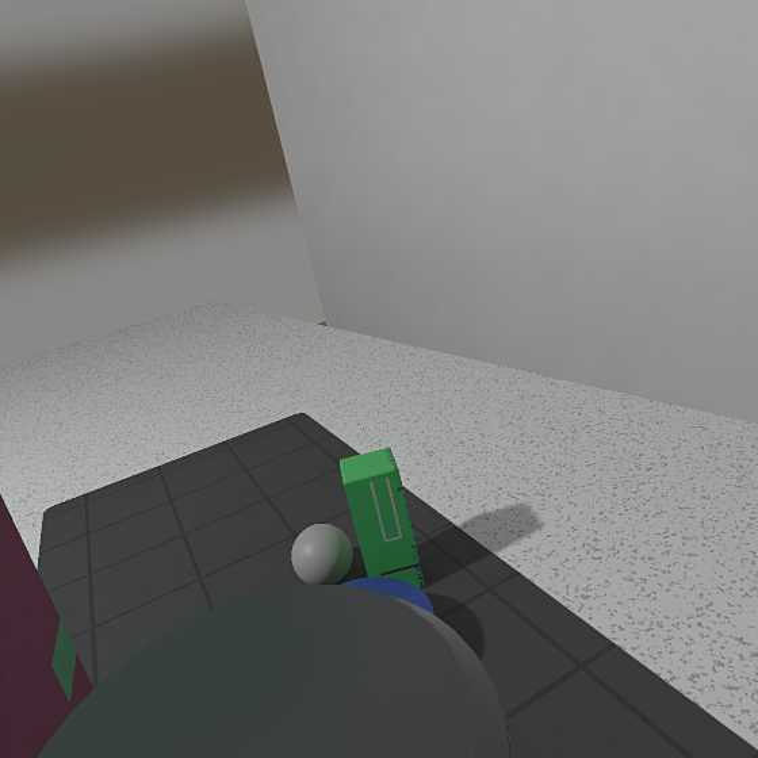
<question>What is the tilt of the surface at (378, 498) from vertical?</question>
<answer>about 0 deg</answer>
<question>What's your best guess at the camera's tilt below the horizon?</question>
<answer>about 19 deg</answer>
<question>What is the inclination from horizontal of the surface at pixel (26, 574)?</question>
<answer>about 90 deg</answer>
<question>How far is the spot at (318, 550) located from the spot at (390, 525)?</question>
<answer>about 0.04 metres</answer>
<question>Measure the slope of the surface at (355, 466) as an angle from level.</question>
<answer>about 0 deg</answer>
